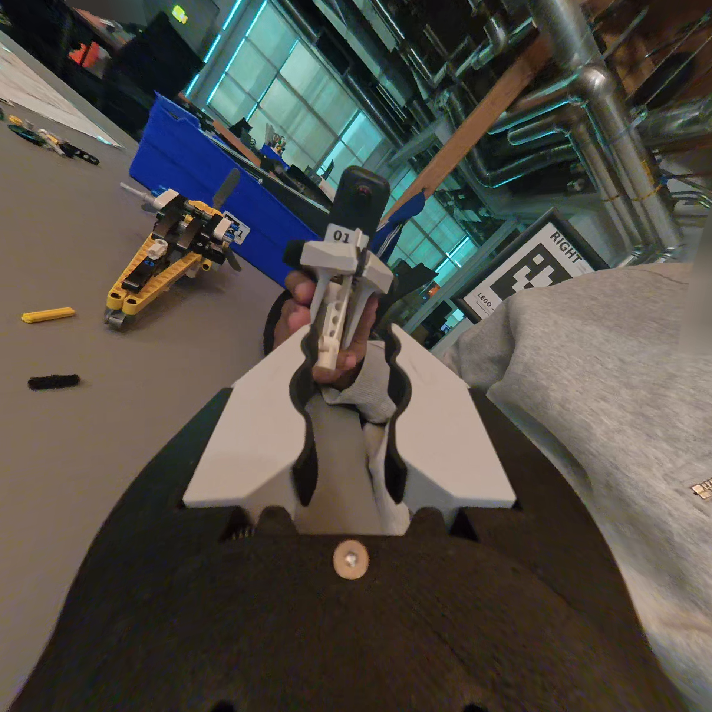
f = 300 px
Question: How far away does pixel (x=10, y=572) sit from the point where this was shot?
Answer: approximately 0.09 metres

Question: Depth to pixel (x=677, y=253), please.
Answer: approximately 2.40 metres

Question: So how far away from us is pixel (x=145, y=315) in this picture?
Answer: approximately 0.21 metres

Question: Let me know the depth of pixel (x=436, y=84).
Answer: approximately 3.57 metres

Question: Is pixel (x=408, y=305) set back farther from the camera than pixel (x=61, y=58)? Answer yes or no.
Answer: yes

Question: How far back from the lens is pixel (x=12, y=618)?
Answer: approximately 0.08 metres

